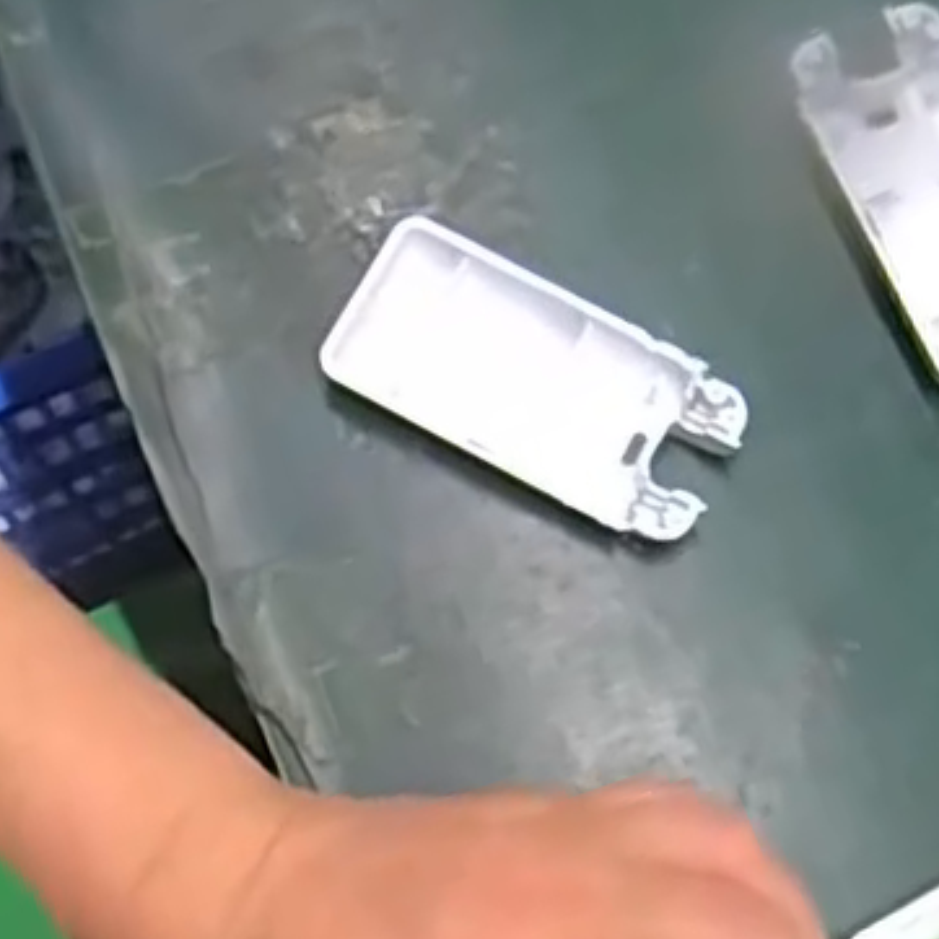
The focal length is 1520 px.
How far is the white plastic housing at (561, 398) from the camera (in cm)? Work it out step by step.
Edge pixels: (340, 312), (704, 506)
True span ≈ 9.7 cm
Span in pixels = √((704 - 340)² + (506 - 312)²) = 412 px
Distance from the camera = focal length × true span / span in pixels = 1520 × 9.7 / 412 = 35.8 cm
